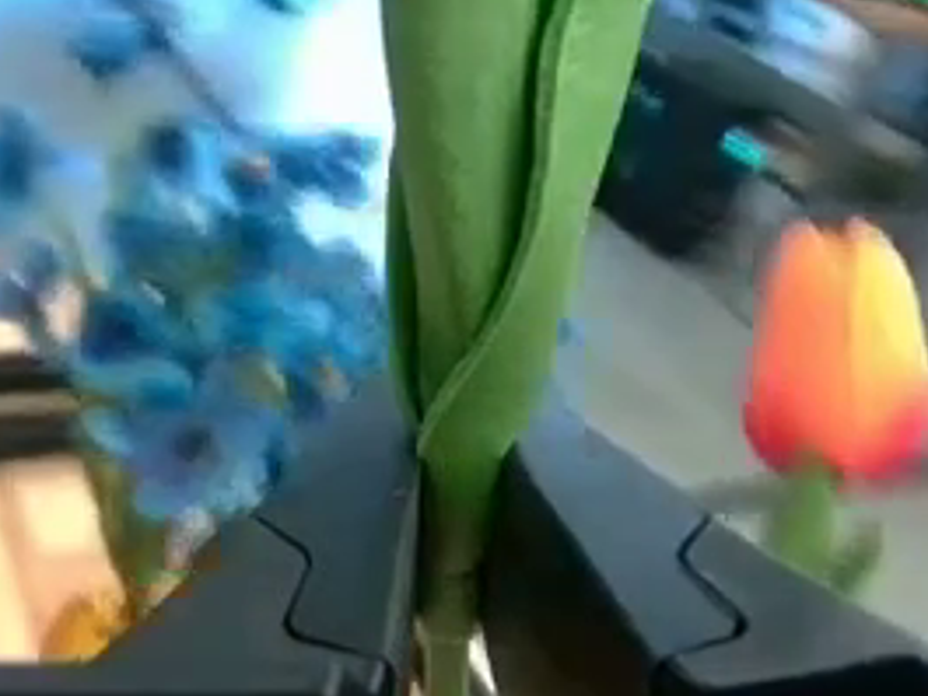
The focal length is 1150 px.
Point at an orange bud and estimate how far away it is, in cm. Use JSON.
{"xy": [838, 407], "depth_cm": 20.3}
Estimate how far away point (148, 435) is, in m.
0.249
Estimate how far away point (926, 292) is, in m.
3.614
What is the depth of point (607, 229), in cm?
342.4
